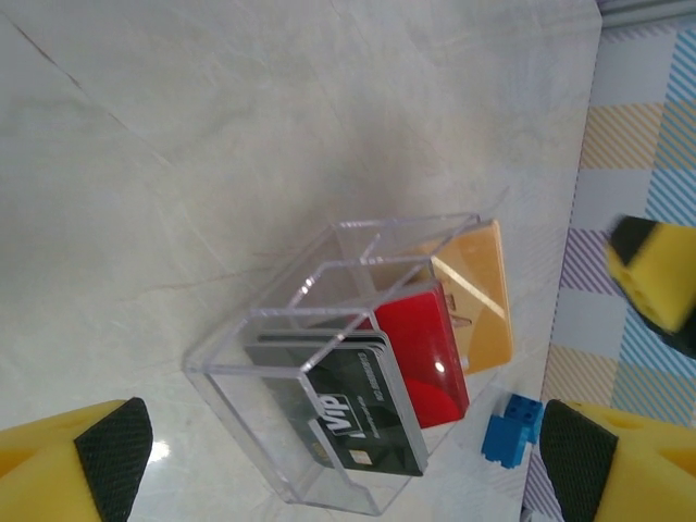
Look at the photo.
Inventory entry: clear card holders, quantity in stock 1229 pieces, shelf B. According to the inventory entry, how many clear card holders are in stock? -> 1229 pieces
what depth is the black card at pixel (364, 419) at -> 17.6 centimetres.
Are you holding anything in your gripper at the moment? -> No, my gripper is open and isn't holding anything.
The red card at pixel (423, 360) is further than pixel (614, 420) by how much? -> 10.8 centimetres.
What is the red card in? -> A clear plastic holder
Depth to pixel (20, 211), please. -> 11.2 centimetres.
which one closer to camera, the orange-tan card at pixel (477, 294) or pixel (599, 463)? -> Pixel (599, 463).
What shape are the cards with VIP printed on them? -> They are rectangular with rounded corners.
